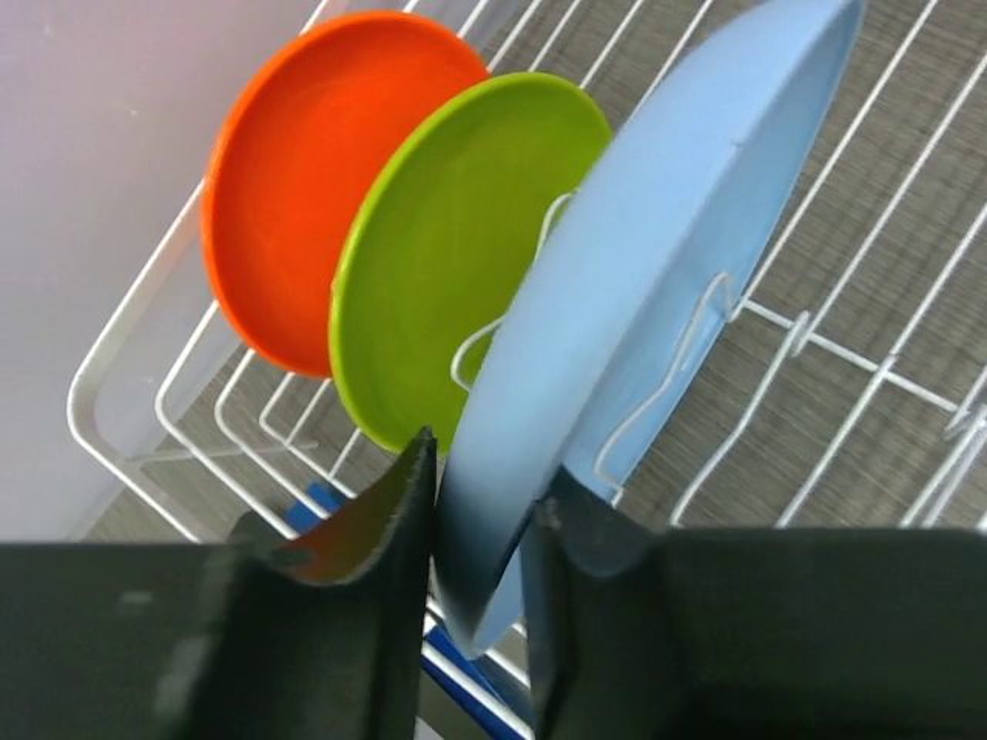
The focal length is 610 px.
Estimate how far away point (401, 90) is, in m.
0.221
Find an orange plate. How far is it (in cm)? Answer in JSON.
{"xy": [324, 116], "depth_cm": 20.8}
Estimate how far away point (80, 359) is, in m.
0.293
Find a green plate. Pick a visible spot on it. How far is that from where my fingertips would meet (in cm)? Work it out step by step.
Where the fingertips would meet: pixel (481, 447), depth ~ 14.9 cm
Green plate: pixel (437, 258), depth ~ 20.7 cm
Forward = object depth - fingertip depth = 20.7 - 14.9 = 5.8 cm
Right of the fingertips ~ -1.6 cm
Down from the fingertips ~ -5.8 cm
Distance = sqrt(forward**2 + right**2 + down**2) = sqrt(5.8**2 + (-1.6)**2 + (-5.8)**2) = 8.4 cm
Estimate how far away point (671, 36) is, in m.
0.313
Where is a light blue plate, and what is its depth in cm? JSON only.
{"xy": [680, 204], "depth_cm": 9.0}
